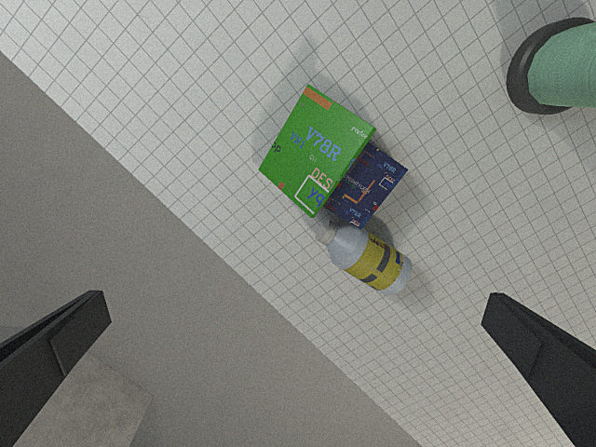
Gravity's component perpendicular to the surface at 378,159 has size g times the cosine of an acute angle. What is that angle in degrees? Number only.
0
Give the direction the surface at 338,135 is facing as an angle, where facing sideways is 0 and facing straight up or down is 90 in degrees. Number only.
52
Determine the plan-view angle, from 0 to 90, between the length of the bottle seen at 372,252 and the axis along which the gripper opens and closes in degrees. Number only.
34
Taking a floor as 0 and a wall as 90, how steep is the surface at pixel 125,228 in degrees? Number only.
0
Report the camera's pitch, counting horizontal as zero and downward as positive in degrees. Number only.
66
